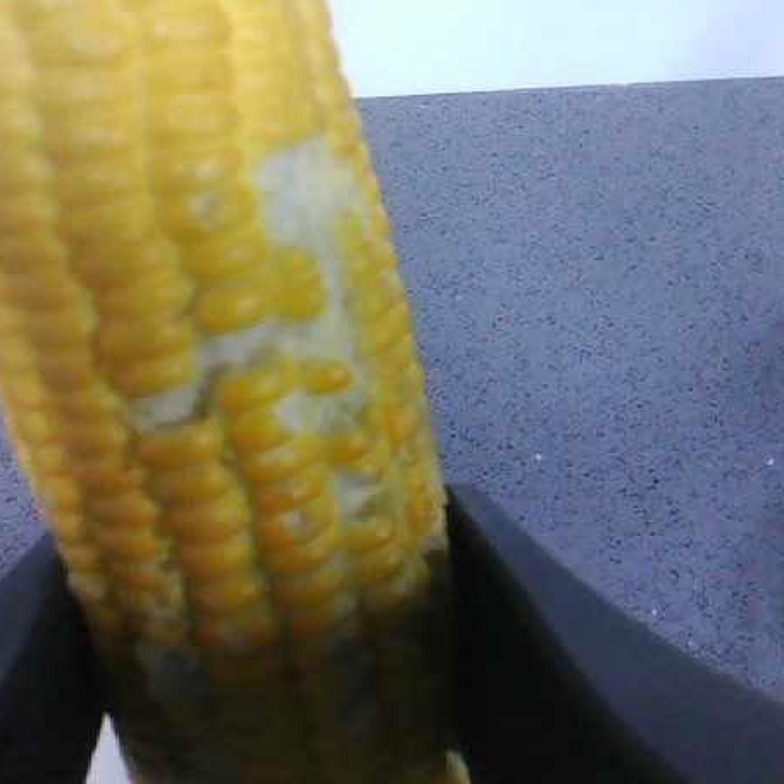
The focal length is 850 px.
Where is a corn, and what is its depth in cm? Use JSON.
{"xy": [168, 224], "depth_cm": 7.5}
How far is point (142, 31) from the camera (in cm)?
7.2
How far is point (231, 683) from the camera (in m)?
0.089
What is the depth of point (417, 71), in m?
0.545
